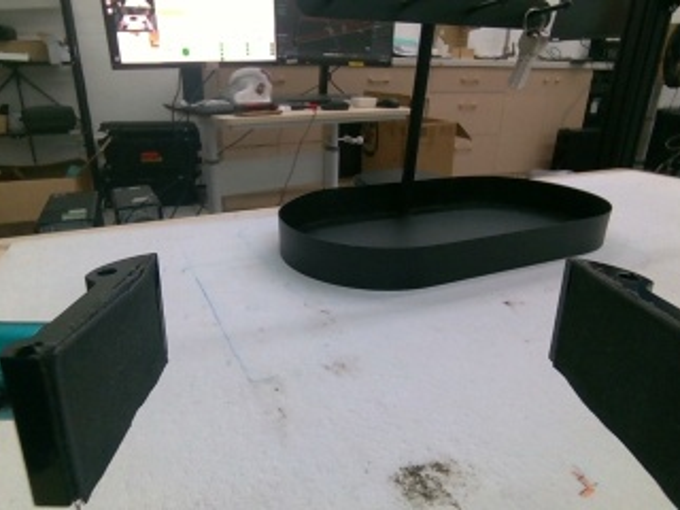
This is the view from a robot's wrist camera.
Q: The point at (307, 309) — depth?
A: 0.29 meters
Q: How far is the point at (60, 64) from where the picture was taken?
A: 2.39 meters
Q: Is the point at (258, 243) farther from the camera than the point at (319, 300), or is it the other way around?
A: the point at (258, 243)
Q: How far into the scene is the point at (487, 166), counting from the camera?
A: 2.72 meters
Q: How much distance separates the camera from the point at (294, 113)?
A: 1.43 meters
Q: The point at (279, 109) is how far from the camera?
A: 1.52 meters
